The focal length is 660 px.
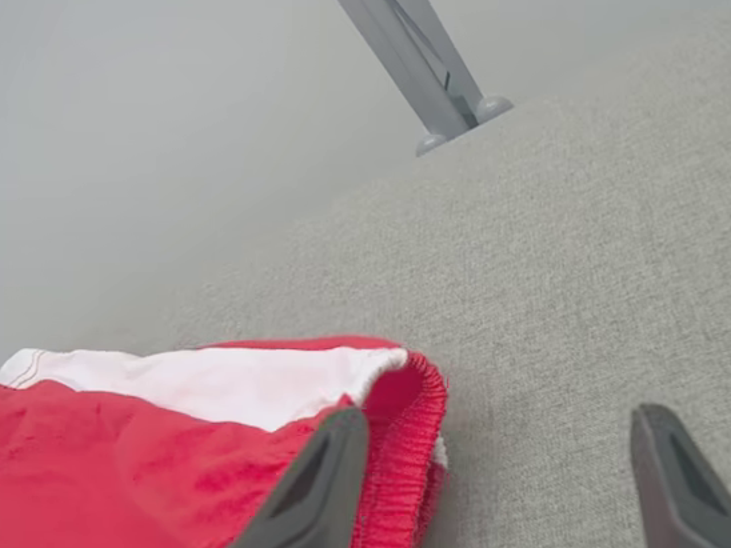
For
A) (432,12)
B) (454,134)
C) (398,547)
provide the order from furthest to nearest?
(454,134) → (432,12) → (398,547)

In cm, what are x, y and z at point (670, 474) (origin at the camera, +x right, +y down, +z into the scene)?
(3.9, 2.6, 7.9)

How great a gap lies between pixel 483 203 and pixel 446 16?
381 mm

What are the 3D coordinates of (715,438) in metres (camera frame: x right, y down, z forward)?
(0.094, 0.044, 0.162)

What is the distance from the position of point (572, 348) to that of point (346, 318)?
0.127 meters

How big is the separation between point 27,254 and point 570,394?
0.829 meters

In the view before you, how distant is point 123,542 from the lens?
0.266m

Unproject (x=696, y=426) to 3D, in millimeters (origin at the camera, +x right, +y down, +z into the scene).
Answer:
(91, 42, 167)

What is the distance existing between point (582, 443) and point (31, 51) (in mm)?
691

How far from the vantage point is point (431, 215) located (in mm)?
337

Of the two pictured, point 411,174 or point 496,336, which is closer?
point 496,336

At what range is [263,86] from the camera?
0.692 metres

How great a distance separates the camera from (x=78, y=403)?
338 millimetres

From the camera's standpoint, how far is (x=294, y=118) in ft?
2.331

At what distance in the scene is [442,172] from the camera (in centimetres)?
37.2

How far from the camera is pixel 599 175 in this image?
0.899ft

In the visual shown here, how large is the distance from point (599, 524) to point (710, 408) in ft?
0.146

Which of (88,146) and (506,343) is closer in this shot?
(506,343)

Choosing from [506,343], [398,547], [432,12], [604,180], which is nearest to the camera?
[398,547]

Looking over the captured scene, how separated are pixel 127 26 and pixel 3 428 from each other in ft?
1.449

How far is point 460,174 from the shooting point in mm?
355

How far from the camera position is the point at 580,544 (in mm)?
165

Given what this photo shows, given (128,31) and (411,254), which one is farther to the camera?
(128,31)
